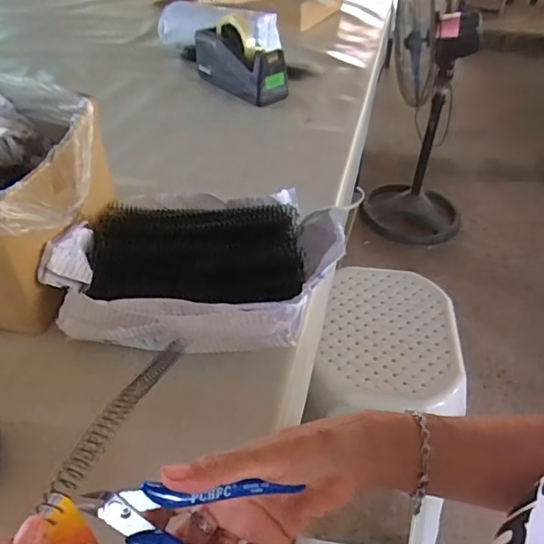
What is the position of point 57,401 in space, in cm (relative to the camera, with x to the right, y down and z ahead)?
(-19.6, 11.8, 47.1)

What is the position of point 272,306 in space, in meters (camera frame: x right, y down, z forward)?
(0.000, 0.035, 0.523)

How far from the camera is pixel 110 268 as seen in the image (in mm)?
540

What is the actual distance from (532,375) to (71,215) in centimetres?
126.7

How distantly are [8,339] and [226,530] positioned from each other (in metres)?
0.327

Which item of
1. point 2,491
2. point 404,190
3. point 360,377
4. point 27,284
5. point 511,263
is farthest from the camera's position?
point 404,190

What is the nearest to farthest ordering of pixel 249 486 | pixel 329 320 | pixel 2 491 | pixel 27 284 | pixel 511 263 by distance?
pixel 249 486 < pixel 2 491 < pixel 27 284 < pixel 329 320 < pixel 511 263

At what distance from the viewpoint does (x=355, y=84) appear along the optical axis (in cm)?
100.5

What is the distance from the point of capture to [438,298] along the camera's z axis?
91.3 centimetres

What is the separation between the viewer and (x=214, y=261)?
1.797 feet

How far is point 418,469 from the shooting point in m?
0.344

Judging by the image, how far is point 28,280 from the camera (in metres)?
0.500

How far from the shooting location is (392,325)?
0.880 meters

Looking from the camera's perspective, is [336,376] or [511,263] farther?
[511,263]

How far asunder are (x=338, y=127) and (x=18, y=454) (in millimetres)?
662

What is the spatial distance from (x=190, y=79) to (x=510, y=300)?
1.158 metres

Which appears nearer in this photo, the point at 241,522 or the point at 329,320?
the point at 241,522

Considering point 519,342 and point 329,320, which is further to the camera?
point 519,342

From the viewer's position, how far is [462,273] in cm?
166.7

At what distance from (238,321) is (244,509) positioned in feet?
0.595

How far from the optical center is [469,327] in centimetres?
151.5

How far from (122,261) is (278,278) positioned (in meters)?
0.166

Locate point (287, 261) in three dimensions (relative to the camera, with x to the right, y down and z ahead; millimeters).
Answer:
(17, -12, 545)
